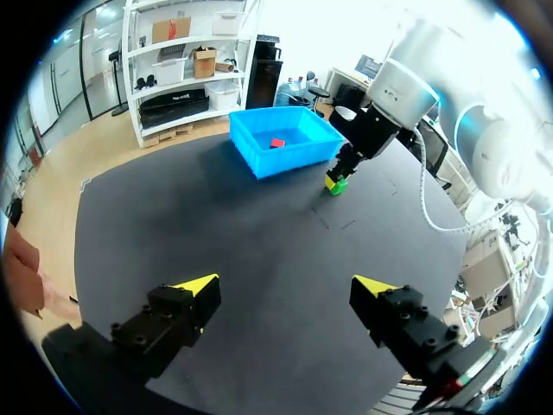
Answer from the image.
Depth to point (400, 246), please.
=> 13 inches.
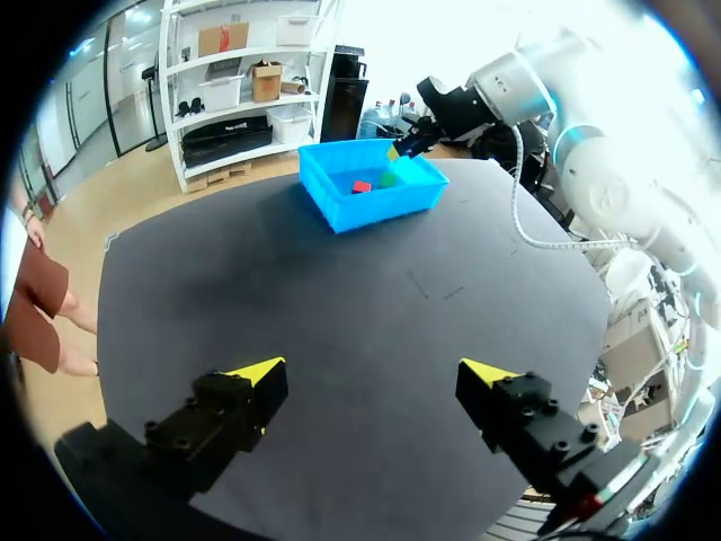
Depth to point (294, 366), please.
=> 9 inches.
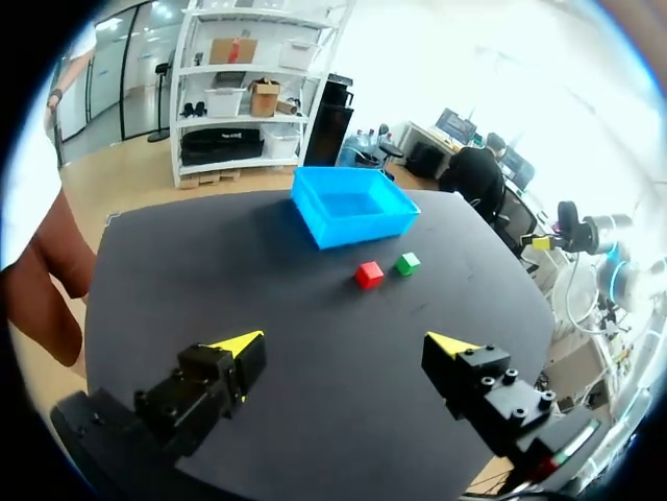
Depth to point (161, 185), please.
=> 50 inches.
